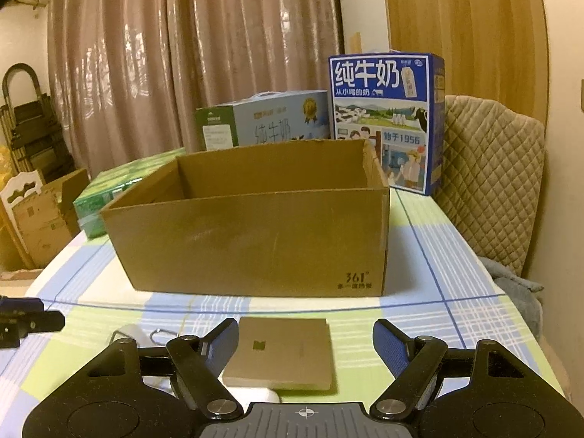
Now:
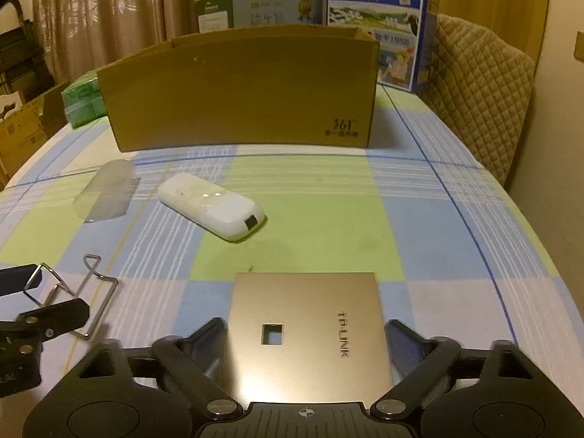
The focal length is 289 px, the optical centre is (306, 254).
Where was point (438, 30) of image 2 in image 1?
[447, 115]
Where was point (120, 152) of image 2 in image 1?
[134, 290]
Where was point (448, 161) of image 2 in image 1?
[466, 296]
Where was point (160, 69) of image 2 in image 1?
[161, 221]
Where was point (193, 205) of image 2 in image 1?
hidden
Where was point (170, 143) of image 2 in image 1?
[182, 289]
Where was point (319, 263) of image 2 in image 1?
out of view
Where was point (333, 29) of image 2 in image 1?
[339, 144]
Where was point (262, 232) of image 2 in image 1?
hidden
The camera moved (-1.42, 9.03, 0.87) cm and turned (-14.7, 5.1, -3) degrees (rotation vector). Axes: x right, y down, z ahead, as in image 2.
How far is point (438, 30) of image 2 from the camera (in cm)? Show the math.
In image 1: (447, 115)
Lens distortion: too large to triangulate
Depth ≈ 46.2 cm
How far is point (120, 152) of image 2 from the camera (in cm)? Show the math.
In image 1: (134, 290)
Lens distortion: too large to triangulate
Depth ≈ 32.3 cm
